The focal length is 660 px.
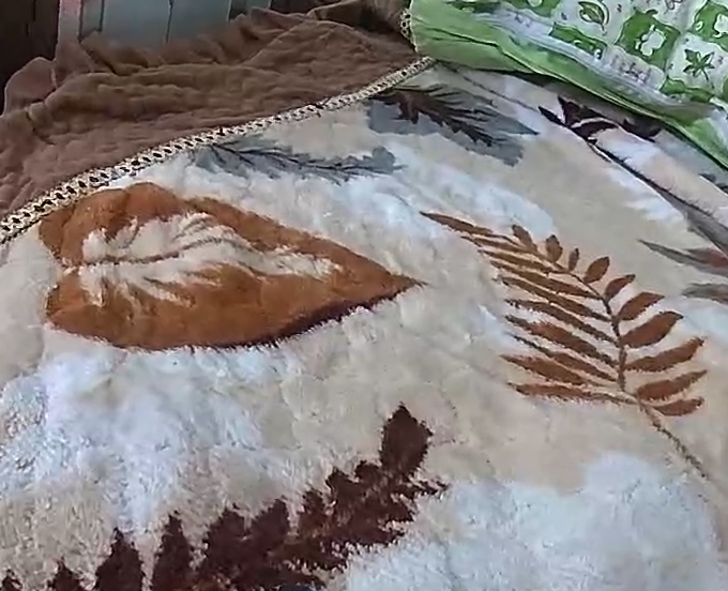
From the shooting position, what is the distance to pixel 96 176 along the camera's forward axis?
1.007ft

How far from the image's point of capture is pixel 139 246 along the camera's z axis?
271 mm

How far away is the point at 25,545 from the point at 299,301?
0.139 metres

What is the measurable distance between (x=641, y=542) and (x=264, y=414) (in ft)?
0.429

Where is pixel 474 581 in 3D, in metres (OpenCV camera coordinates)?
(0.030, 0.083, 0.176)

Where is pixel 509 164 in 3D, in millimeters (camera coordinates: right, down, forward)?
(94, -90, 432)

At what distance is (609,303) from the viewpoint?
1.044ft

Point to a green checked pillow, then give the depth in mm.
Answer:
(682, 55), 445 mm

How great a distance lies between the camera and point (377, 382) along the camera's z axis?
0.236 metres

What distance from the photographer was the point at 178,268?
0.265m

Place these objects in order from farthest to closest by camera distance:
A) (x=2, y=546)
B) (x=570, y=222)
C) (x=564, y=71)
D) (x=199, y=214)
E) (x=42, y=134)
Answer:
1. (x=564, y=71)
2. (x=570, y=222)
3. (x=42, y=134)
4. (x=199, y=214)
5. (x=2, y=546)

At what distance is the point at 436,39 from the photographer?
512 mm

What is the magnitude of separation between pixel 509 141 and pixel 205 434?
1.103 feet

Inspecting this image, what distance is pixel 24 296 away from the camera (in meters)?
0.239

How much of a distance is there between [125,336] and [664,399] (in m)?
0.224

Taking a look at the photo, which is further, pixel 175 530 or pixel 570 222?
pixel 570 222

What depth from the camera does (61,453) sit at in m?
0.190

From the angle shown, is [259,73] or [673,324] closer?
[673,324]

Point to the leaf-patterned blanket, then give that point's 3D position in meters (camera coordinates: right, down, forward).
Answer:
(361, 451), at (-0.002, 0.050, 0.211)
